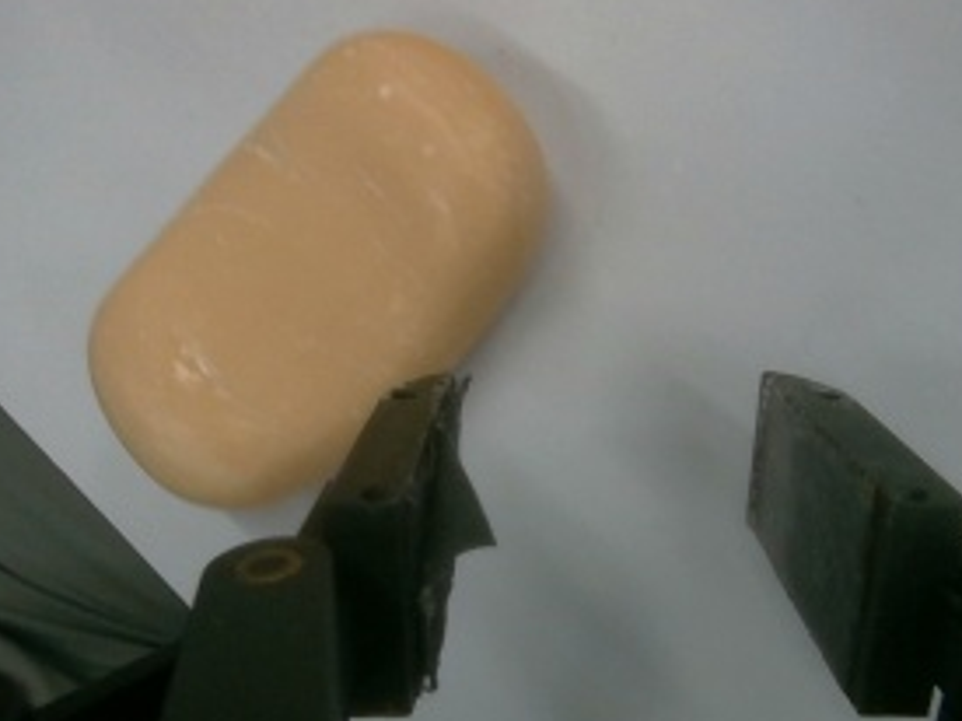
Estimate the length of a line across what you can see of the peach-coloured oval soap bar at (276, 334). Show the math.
Physical span ≈ 9.4 cm
Endpoints: (149, 475), (499, 89)
Span in pixels = √((499 − 149)² + (475 − 89)²) = 521 px
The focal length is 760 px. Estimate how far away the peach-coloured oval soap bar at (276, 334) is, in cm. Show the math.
Distance = focal length × physical span / span in pixels = 760 × 9.4 / 521 = 13.7 cm
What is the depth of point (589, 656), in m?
0.144
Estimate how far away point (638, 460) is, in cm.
14.2
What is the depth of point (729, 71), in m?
0.139
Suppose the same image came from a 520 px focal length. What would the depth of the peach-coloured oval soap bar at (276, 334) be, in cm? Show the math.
Distance = focal length × physical span / span in pixels = 520 × 9.4 / 521 = 9.4 cm
